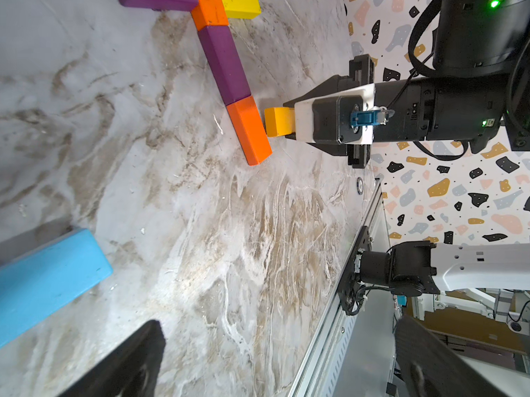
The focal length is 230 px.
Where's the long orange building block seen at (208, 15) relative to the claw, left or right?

Left

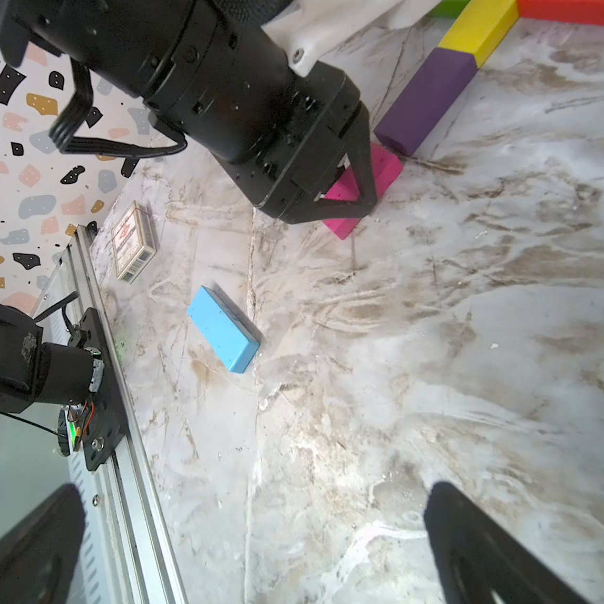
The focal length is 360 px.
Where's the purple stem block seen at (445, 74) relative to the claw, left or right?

Right

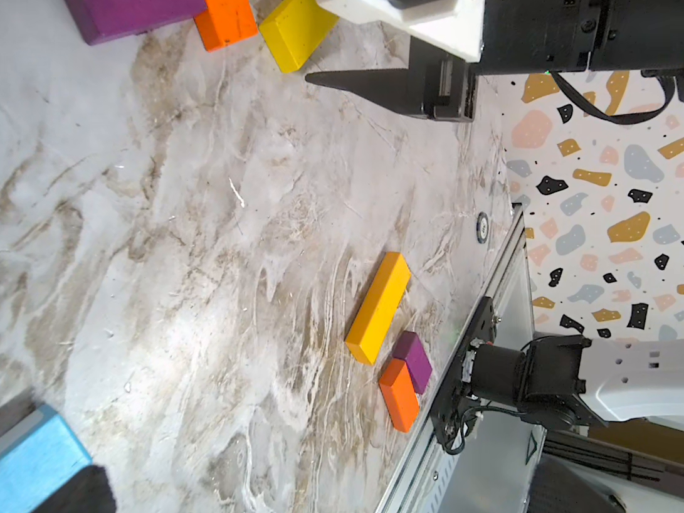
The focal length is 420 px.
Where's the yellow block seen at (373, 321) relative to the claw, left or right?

Right

